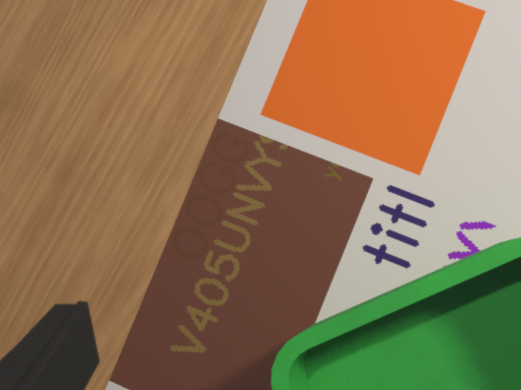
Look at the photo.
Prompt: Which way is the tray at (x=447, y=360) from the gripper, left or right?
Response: right

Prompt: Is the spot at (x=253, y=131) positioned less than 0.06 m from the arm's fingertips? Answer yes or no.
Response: no

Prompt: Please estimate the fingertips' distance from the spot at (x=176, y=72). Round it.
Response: 0.18 m

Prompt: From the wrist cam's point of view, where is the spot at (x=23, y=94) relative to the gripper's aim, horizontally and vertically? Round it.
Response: left: 0.14 m / up: 0.01 m

